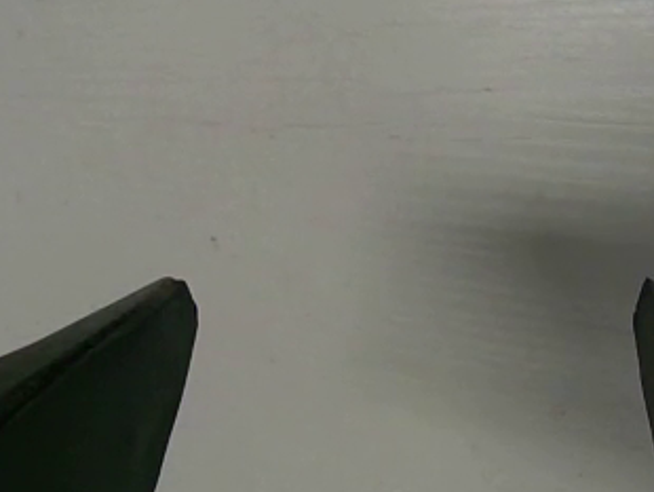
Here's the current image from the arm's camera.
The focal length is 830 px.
* **the surface at <226, 229> camera distance (centimetres):** 29
* **the surface at <222, 480> distance from viewpoint (centimetres):** 32
* **farther from camera (the surface at <20, 241> vs the surface at <26, 459>):** surface at <20, 241>
* **the surface at <53, 366> depth estimate (centimetres):** 11
* **the surface at <608, 148>–the surface at <226, 229> distance (centimetres):** 13
* **the surface at <20, 241> → the surface at <595, 315> length (centimetres):** 23
* **camera range to the surface at <595, 315> (centimetres):** 23
* **the surface at <608, 148> depth value (centimetres):** 21
